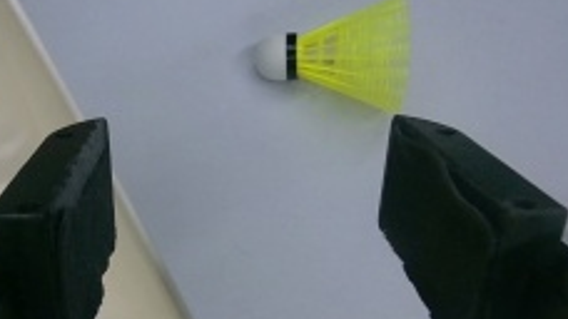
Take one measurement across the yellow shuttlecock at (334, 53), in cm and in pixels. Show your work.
Real size ≈ 7.9 cm
Endpoints: (257, 53), (407, 53)
Size in pixels = 407 − 257 = 150 px
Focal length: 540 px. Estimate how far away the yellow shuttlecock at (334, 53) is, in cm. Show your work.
Distance from the camera = focal length × real size / size in pixels = 540 × 7.9 / 150 = 28.4 cm
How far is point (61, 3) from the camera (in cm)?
31.9
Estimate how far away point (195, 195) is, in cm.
29.1
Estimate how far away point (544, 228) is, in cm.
7.3
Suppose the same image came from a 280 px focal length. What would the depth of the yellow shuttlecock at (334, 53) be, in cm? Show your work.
Distance from the camera = focal length × real size / size in pixels = 280 × 7.9 / 150 = 14.7 cm
